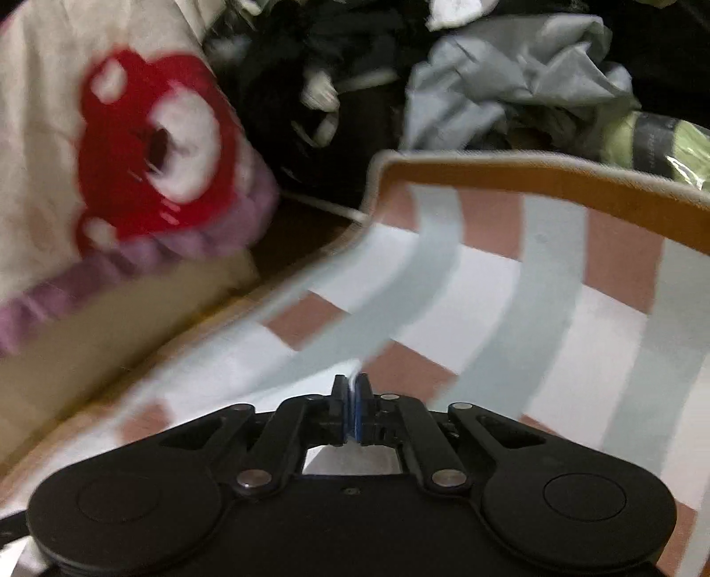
Of the two, the point at (165, 165) and the point at (203, 503), the one nearest the camera is the point at (203, 503).
For the point at (444, 464) versus the point at (269, 95), the deeper object is the point at (269, 95).
In this image, the depth of the point at (489, 519) is roughly 4.4 cm.
